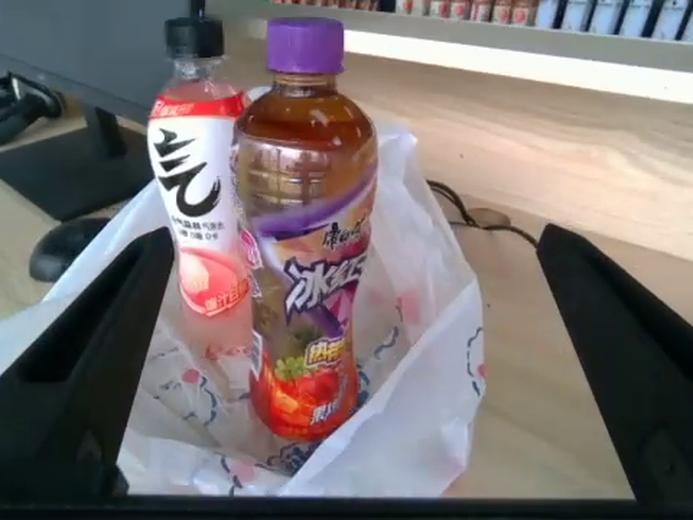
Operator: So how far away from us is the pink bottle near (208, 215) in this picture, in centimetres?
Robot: 26.5 centimetres
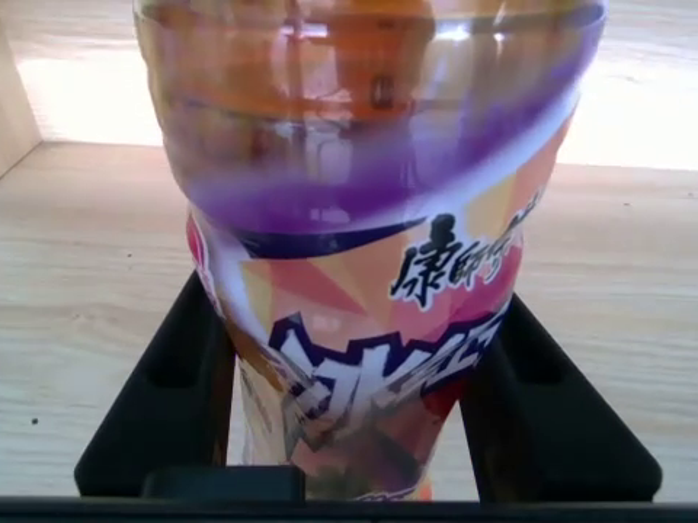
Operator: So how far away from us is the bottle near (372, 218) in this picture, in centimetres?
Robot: 6.7 centimetres
